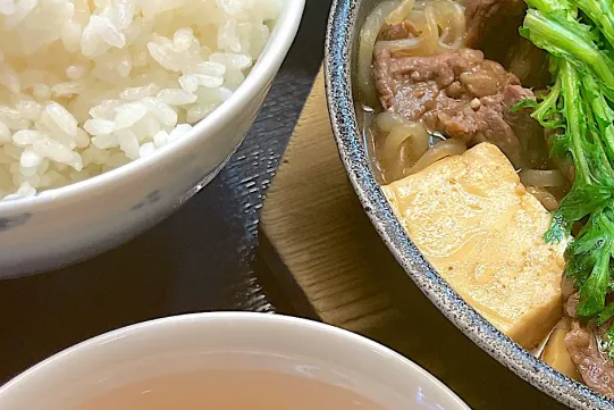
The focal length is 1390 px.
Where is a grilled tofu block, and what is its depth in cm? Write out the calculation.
Pixel: (485, 240)
Opposite edges: (432, 165), (551, 328)
Apparent span = √((551 - 432)² + (328 - 165)²) = 202 px
True span ≈ 4.4 cm
Depth = focal length × true span / apparent span = 1390 × 4.4 / 202 = 30.3 cm
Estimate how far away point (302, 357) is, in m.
0.25
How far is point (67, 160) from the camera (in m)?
0.26
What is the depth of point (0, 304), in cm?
29.9
